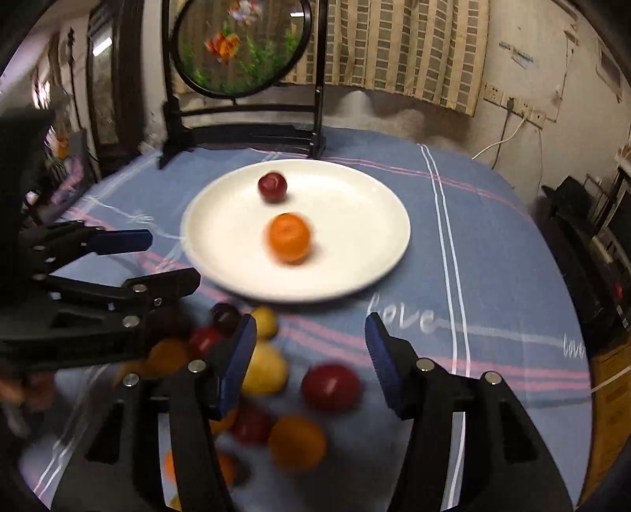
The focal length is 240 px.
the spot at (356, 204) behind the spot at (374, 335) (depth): 20.1 cm
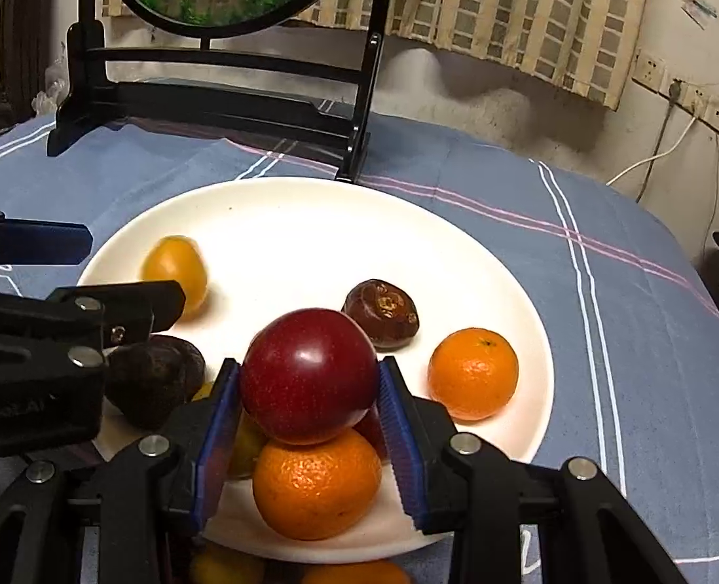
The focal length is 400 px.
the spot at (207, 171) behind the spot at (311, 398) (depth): 24.1 cm
